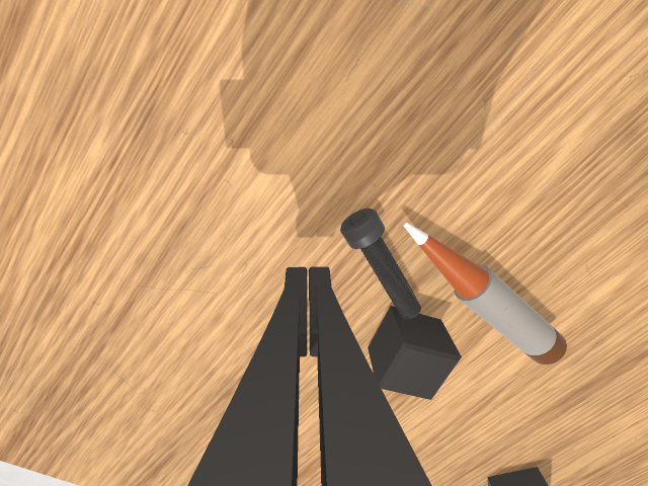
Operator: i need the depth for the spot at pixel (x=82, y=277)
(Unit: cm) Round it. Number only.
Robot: 14
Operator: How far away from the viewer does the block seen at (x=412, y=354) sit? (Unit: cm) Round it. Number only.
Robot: 14
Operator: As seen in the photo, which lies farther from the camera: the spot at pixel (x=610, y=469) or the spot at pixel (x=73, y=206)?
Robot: spot at pixel (x=610, y=469)
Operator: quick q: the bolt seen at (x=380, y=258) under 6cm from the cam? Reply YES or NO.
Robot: NO
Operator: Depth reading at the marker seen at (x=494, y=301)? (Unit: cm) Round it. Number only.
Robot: 14
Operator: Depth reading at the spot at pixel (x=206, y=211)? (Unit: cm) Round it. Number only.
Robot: 13
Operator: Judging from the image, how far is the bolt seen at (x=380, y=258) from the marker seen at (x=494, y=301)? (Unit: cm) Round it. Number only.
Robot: 5
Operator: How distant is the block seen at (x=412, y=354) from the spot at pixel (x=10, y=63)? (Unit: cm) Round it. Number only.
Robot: 17
